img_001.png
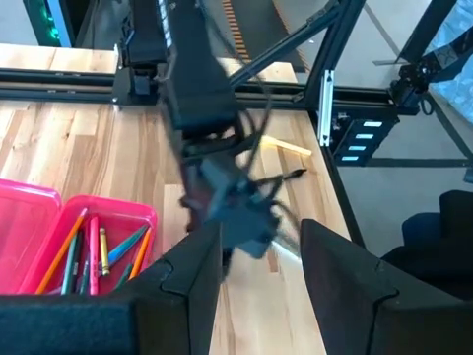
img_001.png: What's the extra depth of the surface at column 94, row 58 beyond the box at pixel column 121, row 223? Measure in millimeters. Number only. 232
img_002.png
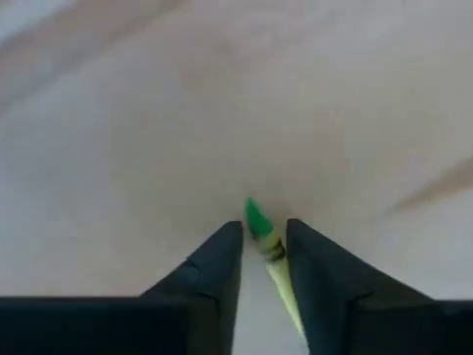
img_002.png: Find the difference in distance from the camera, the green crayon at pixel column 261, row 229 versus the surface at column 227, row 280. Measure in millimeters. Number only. 29
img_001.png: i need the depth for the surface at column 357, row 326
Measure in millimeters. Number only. 68
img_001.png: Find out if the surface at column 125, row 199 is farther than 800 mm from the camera no
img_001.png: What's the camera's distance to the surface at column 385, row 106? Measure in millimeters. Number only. 775
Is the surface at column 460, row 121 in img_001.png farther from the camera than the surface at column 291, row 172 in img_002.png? yes
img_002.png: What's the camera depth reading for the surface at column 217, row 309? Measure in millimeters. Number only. 62
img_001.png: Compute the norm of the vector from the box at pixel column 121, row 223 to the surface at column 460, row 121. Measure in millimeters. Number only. 2727
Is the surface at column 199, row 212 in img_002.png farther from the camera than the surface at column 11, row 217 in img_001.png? no
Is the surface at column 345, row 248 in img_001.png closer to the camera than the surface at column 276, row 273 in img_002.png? yes
